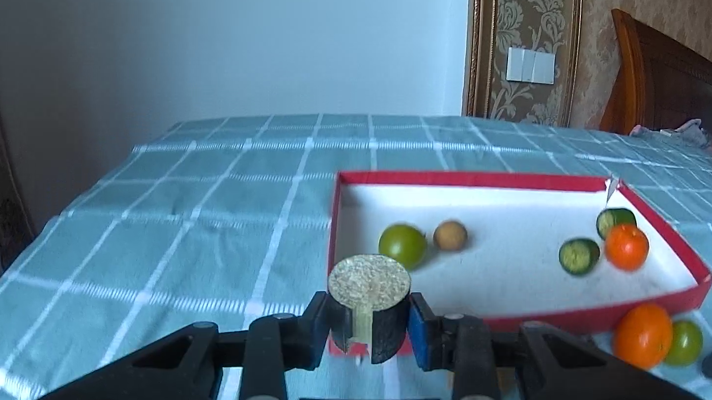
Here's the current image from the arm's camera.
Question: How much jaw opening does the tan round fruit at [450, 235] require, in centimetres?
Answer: 2.6 cm

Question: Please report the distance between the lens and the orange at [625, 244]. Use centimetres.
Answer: 25.4 cm

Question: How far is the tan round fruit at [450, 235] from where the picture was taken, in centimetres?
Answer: 27.3 cm

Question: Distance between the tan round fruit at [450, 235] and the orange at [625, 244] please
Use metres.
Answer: 0.156 m

